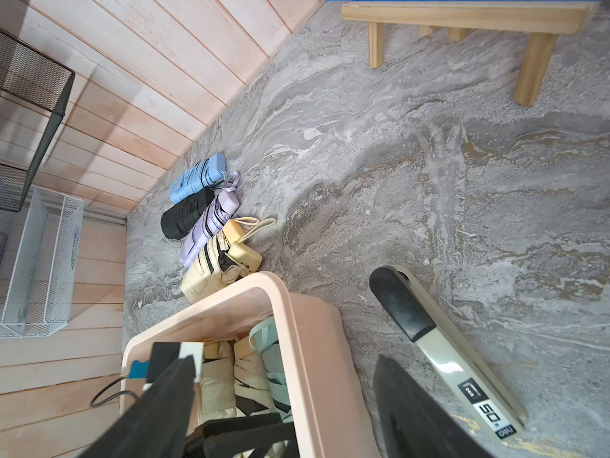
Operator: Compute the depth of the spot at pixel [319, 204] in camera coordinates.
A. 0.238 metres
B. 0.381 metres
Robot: B. 0.381 metres
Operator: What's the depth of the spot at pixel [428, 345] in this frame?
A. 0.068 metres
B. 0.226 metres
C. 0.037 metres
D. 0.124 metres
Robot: B. 0.226 metres
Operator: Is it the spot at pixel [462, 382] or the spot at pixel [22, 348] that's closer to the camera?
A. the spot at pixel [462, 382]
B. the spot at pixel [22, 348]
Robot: A. the spot at pixel [462, 382]
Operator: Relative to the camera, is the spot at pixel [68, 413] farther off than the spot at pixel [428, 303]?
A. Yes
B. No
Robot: A. Yes
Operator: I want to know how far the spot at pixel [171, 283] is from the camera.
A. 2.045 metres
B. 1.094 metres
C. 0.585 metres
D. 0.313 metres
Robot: C. 0.585 metres
